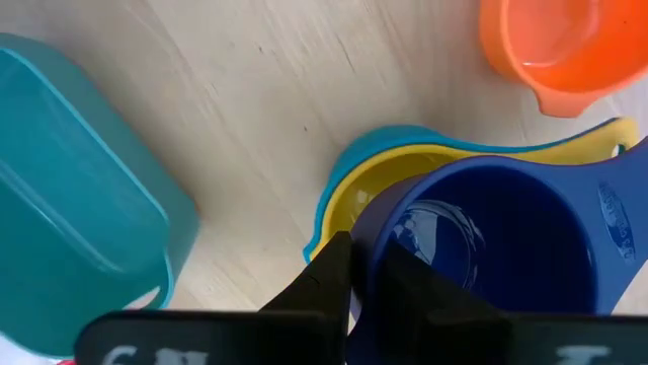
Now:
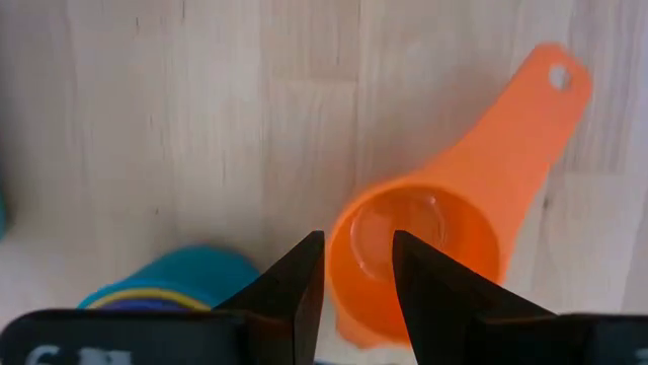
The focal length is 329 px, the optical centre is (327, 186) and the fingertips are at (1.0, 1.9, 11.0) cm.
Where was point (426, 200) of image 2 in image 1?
out of view
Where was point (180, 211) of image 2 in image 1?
[325, 117]
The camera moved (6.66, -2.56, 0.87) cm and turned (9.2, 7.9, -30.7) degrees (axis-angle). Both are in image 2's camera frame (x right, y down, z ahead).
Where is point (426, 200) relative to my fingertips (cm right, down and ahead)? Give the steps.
In image 1: out of view, so can't triangulate
Depth by eye ≈ 16.2 cm
Right of the camera = (x - centre x) × depth / focal length = (426 - 327) × 16.2 / 329 = 4.9 cm
Down from the camera = (y - centre y) × depth / focal length = (200 - 186) × 16.2 / 329 = 0.7 cm
Offset = (right, down, depth) - fingertips = (4.9, 0.7, 16.2) - (1.0, 1.9, 11.0) = (3.9, -1.2, 5.2) cm
Would closing now pinch that exact spot? no
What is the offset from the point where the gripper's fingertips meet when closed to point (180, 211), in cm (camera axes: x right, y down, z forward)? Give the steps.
In image 1: (325, 117)
Lens distortion: small
With the camera's turn undone = (325, 117) rotated by (-9.2, -7.9, 30.7) degrees = (303, 165)
Parallax in x = 303 - 180 = 123 px
Pixels from centre = 303 - 327 = -24 px
Depth = (focal length × move right - pixels from centre × move ahead) / parallax = (329 × 6.66 - (-24) × 0.87) / 123 = (2191.14 - (-20.88)) / 123 = 2212.02 / 123 = 18.0 cm
Right of the camera = (x - centre x) × depth / focal length = (180 - 327) × 18.0 / 329 = -8.0 cm
Down from the camera = (y - centre y) × depth / focal length = (211 - 186) × 18.0 / 329 = 1.4 cm
Offset = (right, down, depth) - fingertips = (-8.0, 1.4, 18.0) - (1.0, 1.9, 11.0) = (-9.0, -0.5, 7.0) cm
Would closing now pinch that exact spot? no
